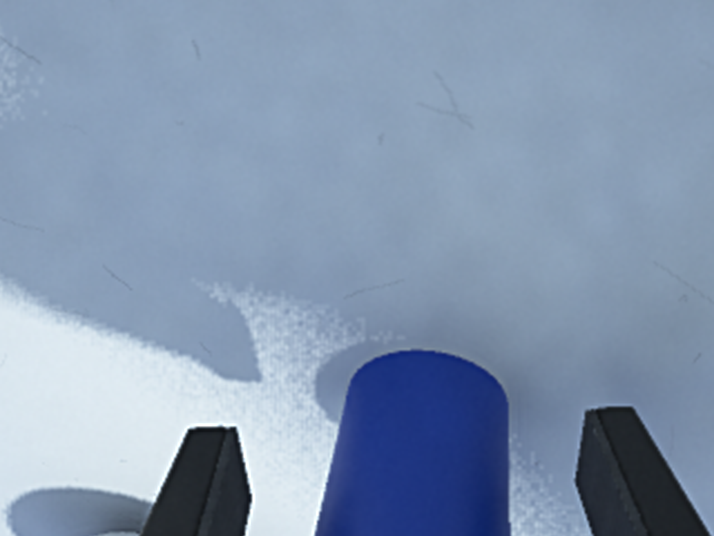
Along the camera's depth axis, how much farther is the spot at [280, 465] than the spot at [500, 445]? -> ~4.5 cm.
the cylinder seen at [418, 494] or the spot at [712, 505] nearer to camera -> The cylinder seen at [418, 494].
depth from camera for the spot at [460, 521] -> ~9.5 cm.
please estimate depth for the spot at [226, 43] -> ~8.2 cm.
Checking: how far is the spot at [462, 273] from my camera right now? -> ~10.2 cm.
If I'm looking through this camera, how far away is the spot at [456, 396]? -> ~11.0 cm.
